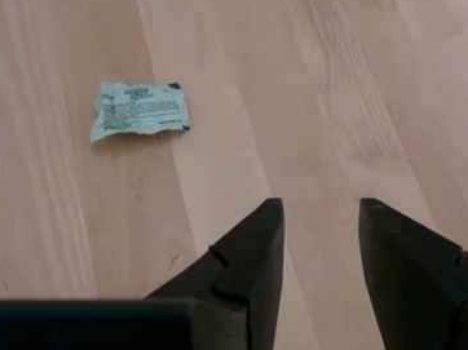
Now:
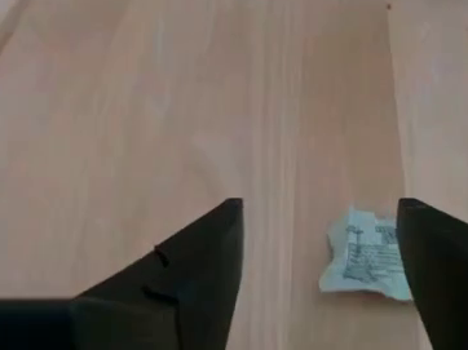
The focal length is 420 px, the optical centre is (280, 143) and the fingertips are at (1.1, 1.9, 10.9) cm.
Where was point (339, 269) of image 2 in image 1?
[100, 123]
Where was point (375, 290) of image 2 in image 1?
[130, 131]
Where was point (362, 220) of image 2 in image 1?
[114, 89]
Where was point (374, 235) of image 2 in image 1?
[124, 97]
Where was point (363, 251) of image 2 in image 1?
[117, 109]
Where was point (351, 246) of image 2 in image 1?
[105, 106]
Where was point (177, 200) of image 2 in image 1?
out of view
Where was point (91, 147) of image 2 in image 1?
out of view
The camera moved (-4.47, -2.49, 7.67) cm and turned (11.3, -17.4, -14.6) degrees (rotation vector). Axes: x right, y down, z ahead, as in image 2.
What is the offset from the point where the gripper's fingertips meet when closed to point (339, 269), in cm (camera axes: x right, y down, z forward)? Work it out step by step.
Match in image 1: (100, 123)
Lens distortion: small
Without the rotation = (100, 123) rotated by (-11.3, 17.4, 14.6) degrees = (236, 178)
Shift in x = 236 - 339 = -103 px
Pixels from centre = 236 - 280 = -44 px
Depth = (focal length * move right - pixels from centre * move ahead) / shift = (420 * (-4.47) - (-44) * 7.67) / (-103) = (-1877.4 - (-337.48)) / (-103) = -1539.92 / (-103) = 15.0 cm
Right of the camera = (x - centre x) * depth / focal length = (339 - 280) * 15.0 / 420 = 2.1 cm
Down from the camera = (y - centre y) * depth / focal length = (269 - 143) * 15.0 / 420 = 4.5 cm
From the fingertips = (right, down, depth) - fingertips = (2.1, 4.5, 15.0) - (1.1, 1.9, 10.9) = (1.0, 2.6, 4.1) cm
Is that point where the fingertips would close? no
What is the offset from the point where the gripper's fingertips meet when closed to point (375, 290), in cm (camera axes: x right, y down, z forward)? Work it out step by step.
Match in image 1: (130, 131)
Lens distortion: small
Without the rotation = (130, 131) rotated by (-11.3, 17.4, 14.6) degrees = (259, 193)
Shift in x = 259 - 375 = -116 px
Pixels from centre = 259 - 280 = -21 px
Depth = (focal length * move right - pixels from centre * move ahead) / shift = (420 * (-4.47) - (-21) * 7.67) / (-116) = (-1877.4 - (-161.07)) / (-116) = -1716.33 / (-116) = 14.8 cm
Right of the camera = (x - centre x) * depth / focal length = (375 - 280) * 14.8 / 420 = 3.3 cm
Down from the camera = (y - centre y) * depth / focal length = (290 - 143) * 14.8 / 420 = 5.2 cm
From the fingertips = (right, down, depth) - fingertips = (3.3, 5.2, 14.8) - (1.1, 1.9, 10.9) = (2.2, 3.3, 3.9) cm
Is that point where the fingertips would close? no
